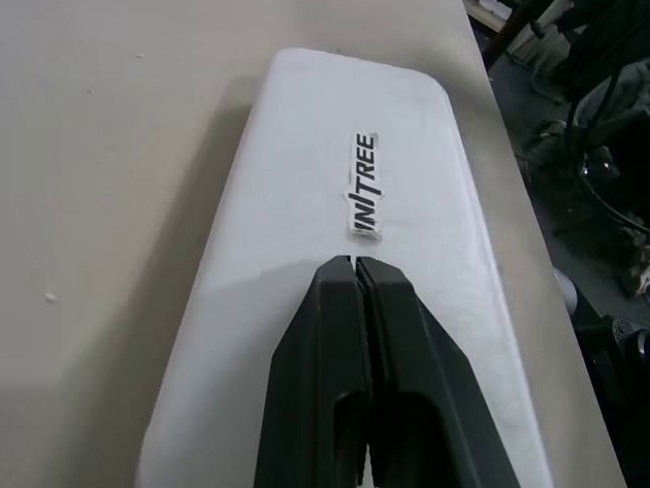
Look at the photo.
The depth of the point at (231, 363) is 8.5cm.
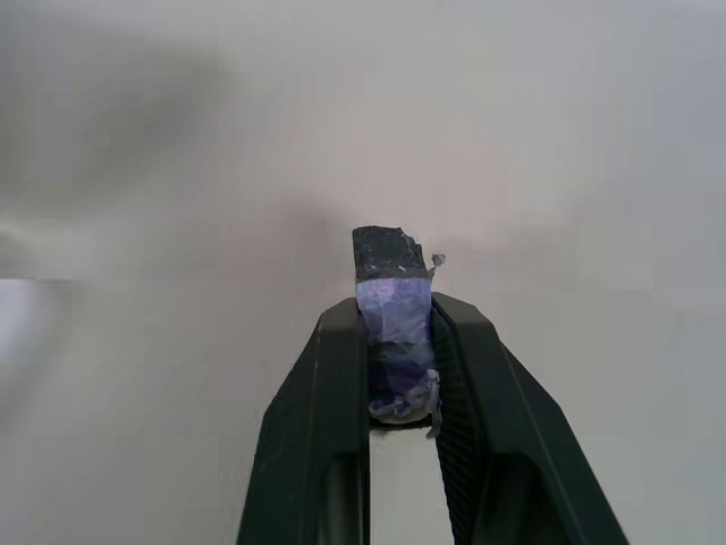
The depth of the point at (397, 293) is 8.7cm.
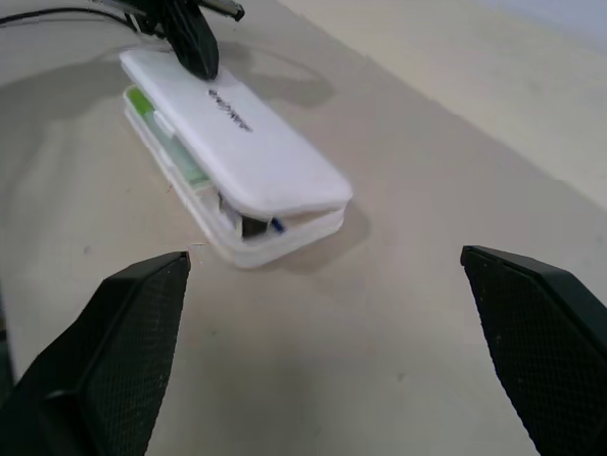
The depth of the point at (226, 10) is 32.9cm.
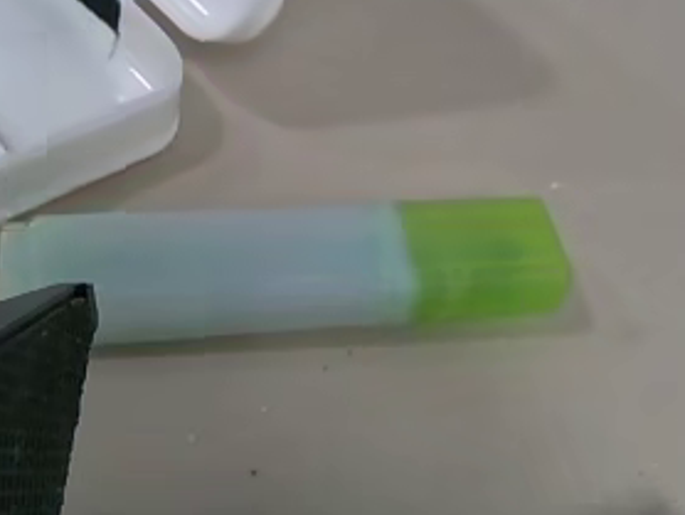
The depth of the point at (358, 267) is 18.5cm.
